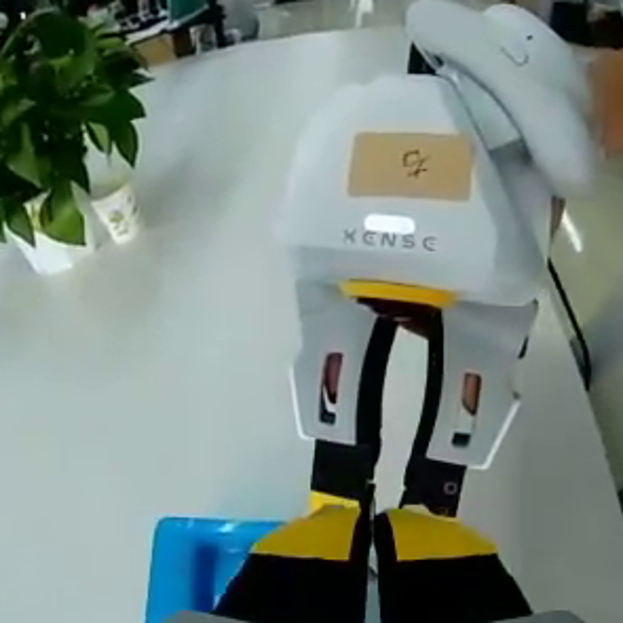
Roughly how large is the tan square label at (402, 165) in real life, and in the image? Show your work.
Actual span ≈ 2.5 cm
Edges: (351, 164), (472, 167)
Span in pixels = √((472 - 351)² + (167 - 164)²) = 121 px
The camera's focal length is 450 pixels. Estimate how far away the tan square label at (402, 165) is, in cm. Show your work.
Depth = focal length × actual span / span in pixels = 450 × 2.5 / 121 = 9.3 cm
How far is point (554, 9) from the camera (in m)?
3.691
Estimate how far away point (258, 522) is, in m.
0.246
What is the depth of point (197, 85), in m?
1.042
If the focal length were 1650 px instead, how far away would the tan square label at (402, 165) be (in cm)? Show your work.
Depth = focal length × actual span / span in pixels = 1650 × 2.5 / 121 = 34.1 cm
